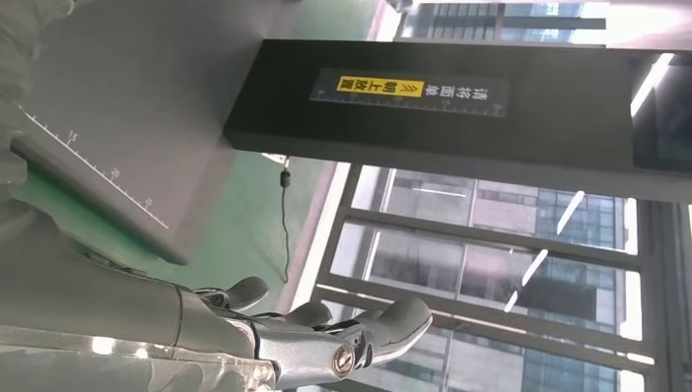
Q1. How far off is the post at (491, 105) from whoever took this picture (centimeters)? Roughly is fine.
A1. The post at (491, 105) sits 38 cm from the camera.

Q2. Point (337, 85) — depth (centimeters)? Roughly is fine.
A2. From where the picture was taken, point (337, 85) is about 43 cm away.

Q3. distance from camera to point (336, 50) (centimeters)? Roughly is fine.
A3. Measured from the camera, point (336, 50) is 45 cm away.

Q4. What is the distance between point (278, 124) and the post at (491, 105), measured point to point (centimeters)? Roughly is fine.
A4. A string stretched from point (278, 124) to the post at (491, 105) would measure 20 cm.

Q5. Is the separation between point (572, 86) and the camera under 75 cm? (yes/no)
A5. Yes

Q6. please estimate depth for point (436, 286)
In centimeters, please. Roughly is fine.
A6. From the lens, point (436, 286) is about 256 cm away.

